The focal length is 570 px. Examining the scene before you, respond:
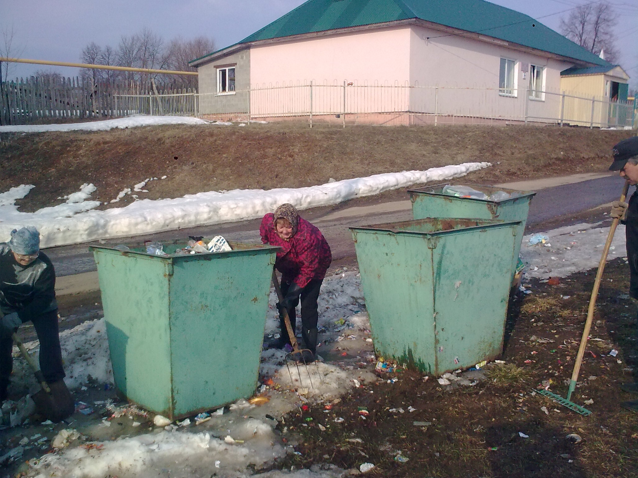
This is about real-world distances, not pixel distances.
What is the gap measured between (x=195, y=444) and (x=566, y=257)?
5.97m

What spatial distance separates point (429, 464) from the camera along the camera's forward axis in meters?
3.29

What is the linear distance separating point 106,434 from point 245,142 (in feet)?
41.5

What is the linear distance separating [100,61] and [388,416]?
47433mm

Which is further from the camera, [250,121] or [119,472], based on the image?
[250,121]

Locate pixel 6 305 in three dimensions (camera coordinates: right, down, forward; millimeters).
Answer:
(-2177, 464, 3968)

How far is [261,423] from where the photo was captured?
367 centimetres

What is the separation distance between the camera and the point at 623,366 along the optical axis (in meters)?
4.45

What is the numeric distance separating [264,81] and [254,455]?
67.4 feet

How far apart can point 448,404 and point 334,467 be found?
1092mm

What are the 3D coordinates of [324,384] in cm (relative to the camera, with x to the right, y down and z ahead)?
(4, 109, 425)

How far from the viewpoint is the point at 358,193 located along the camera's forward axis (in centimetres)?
1283

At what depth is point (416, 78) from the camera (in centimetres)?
1906

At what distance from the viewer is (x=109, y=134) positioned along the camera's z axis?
56.0 ft

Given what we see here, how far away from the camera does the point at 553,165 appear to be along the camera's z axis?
15896 mm

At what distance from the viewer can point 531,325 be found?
17.8ft

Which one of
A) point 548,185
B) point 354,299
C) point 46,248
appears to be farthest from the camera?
point 548,185

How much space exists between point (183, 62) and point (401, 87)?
125 ft

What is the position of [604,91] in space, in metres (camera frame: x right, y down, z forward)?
(13.43, -6.97, 26.79)

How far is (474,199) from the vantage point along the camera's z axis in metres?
5.82

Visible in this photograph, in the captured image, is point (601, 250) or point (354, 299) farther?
point (601, 250)

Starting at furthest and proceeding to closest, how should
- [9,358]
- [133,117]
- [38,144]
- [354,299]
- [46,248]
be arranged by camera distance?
[133,117]
[38,144]
[46,248]
[354,299]
[9,358]

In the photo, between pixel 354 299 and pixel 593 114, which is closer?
pixel 354 299
